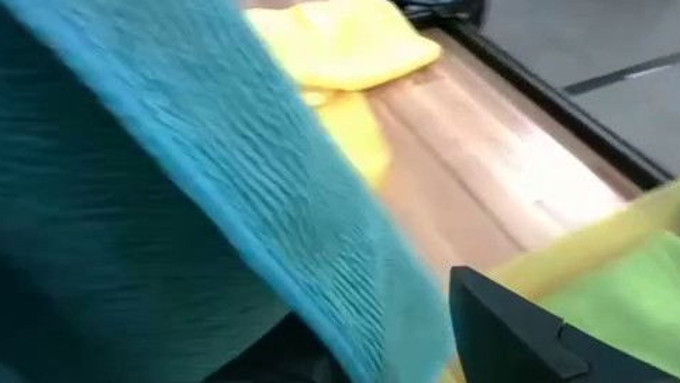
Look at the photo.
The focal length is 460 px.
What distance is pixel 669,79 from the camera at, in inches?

78.5 in.

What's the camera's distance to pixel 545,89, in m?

0.460 m.

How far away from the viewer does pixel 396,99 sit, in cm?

47.0 cm.

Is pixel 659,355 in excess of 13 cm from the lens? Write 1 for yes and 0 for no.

1

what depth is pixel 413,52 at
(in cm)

50.1 cm.

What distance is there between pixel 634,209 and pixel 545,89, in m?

0.206 m.

